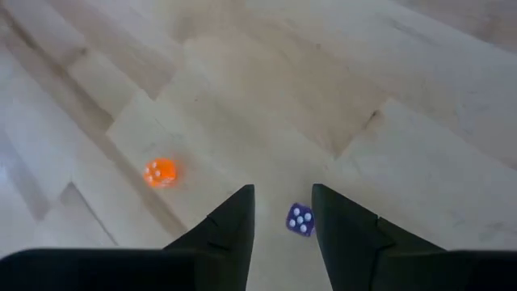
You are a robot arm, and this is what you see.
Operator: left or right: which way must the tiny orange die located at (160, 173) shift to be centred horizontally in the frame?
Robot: right
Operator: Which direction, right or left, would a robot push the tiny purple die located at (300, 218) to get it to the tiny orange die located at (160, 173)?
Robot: left
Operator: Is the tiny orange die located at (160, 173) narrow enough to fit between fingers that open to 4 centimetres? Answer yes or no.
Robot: Yes
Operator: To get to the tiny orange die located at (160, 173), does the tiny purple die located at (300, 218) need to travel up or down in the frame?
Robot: up
